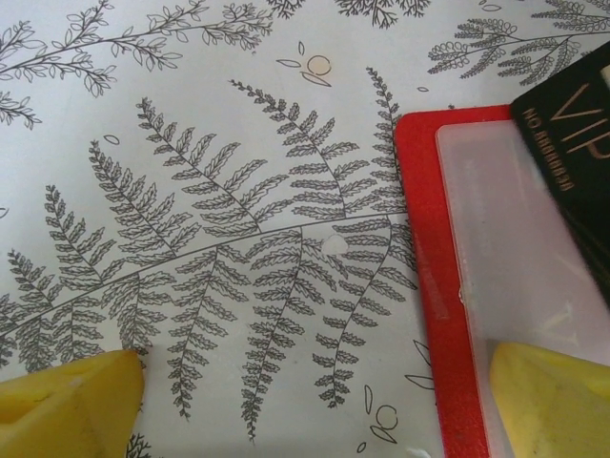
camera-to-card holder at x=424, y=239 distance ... 103mm
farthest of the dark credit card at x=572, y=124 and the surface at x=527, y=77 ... The surface at x=527, y=77
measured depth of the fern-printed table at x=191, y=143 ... 112mm
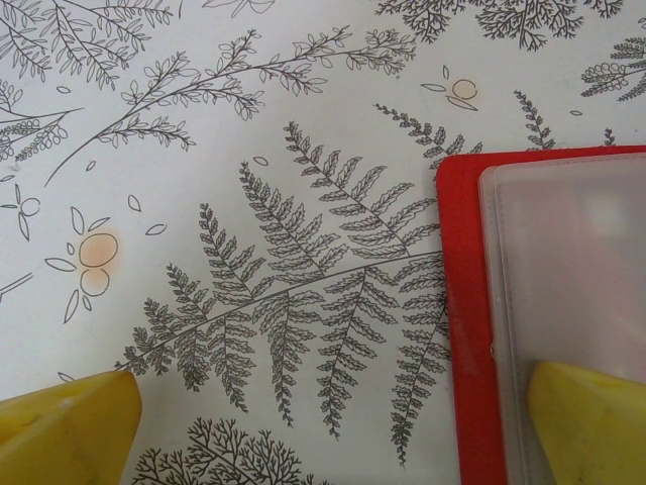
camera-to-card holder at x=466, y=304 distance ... 105mm
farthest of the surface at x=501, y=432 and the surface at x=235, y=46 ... The surface at x=235, y=46
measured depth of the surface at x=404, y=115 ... 123mm
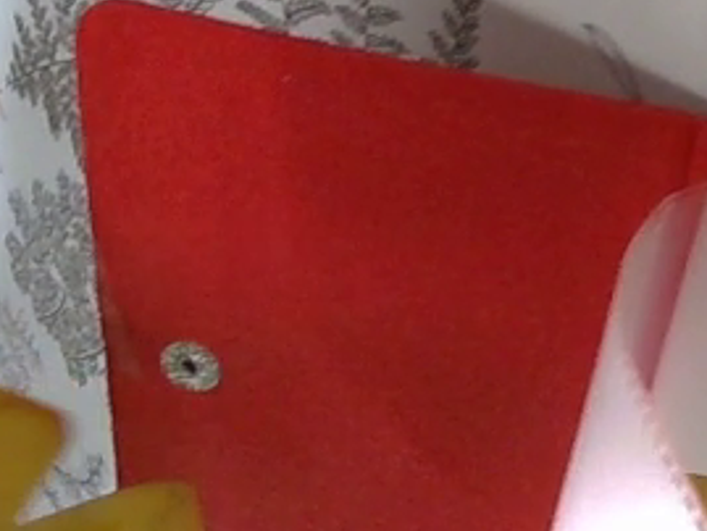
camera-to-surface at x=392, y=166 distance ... 134mm
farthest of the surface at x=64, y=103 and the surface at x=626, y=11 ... The surface at x=64, y=103
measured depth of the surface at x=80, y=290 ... 252mm
